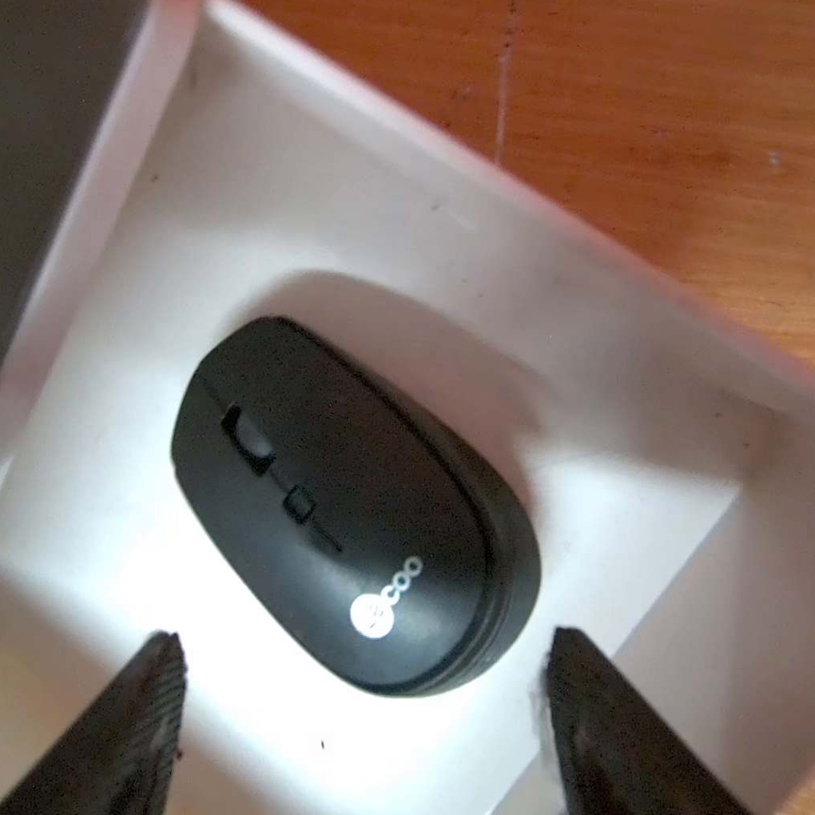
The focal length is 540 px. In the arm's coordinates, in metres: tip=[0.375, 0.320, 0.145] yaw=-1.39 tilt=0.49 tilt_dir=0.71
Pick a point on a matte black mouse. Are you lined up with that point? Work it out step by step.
Matte black mouse: pixel (371, 529)
Spot straight below the gripper: (398, 613)
Offset right in the image ~ -0.006 m
Offset up in the image ~ 0.015 m
Image right, in the arm's axes = (cos(yaw), sin(yaw)) = (cos(-1.39), sin(-1.39)) = (0.180, -0.984)
Image up, in the arm's axes = (-sin(yaw), cos(yaw)) = (0.984, 0.180)
Move = offset right * image right + offset up * image up = -0.006 * (0.180, -0.984) + 0.015 * (0.984, 0.180) = (0.014, 0.009) m
Goal = tip + move = (0.375, 0.320) + (0.014, 0.009) = (0.389, 0.329) m
Distance to move = sqrt(0.014**2 + 0.009**2) = 0.017 m
Lined up (within 0.02 m)? 0.017 < 0.02, so yes
